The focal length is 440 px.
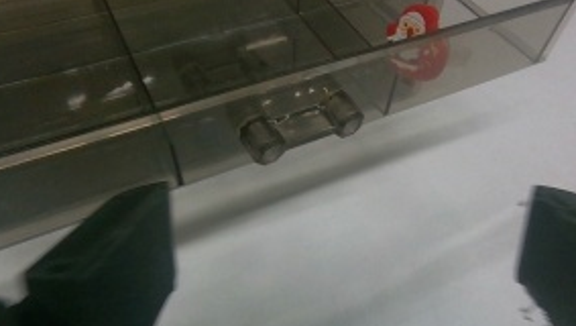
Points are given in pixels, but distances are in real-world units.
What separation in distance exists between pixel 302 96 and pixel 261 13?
0.075 metres

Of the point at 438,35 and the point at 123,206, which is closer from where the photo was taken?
the point at 123,206

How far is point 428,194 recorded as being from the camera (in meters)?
0.216

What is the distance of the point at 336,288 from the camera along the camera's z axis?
183mm

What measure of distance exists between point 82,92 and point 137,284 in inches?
4.65

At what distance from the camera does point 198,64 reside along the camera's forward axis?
0.187 metres

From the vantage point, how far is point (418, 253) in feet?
0.637

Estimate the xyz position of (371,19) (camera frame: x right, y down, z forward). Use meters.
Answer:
(0.039, -0.067, 0.211)

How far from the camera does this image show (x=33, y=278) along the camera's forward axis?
0.064 meters

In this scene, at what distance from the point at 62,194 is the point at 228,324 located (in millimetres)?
86

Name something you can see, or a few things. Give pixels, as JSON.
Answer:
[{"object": "clear knob handle", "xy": [302, 123]}]

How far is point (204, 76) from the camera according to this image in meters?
0.192

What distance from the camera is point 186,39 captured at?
17.8 cm

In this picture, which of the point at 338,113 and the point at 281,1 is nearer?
the point at 338,113

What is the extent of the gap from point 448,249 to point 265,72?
11.6 cm

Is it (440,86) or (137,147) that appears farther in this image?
(440,86)

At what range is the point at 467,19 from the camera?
196 millimetres

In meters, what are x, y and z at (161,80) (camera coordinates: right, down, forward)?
(-0.051, -0.033, 0.184)
